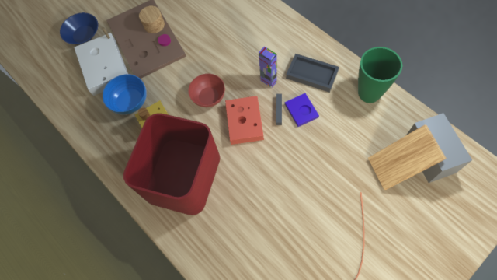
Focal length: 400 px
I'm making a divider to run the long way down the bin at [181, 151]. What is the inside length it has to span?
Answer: 15.2 cm
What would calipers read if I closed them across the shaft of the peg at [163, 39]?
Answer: 3.1 cm
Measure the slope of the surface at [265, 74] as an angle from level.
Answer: 90 degrees
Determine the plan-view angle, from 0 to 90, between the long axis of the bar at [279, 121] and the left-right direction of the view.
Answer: 88 degrees
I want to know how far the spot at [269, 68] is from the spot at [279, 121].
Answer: 12.2 cm
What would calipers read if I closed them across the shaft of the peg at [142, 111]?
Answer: 2.1 cm
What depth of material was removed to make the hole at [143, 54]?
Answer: 0.8 cm
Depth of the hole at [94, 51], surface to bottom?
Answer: 0.5 cm
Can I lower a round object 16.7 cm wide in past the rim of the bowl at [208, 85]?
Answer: No
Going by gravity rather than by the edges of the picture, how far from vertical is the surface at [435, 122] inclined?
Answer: 90 degrees
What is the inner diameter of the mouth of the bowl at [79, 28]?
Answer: 9.6 cm
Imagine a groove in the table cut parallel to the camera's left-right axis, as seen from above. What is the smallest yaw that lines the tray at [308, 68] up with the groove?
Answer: 23 degrees
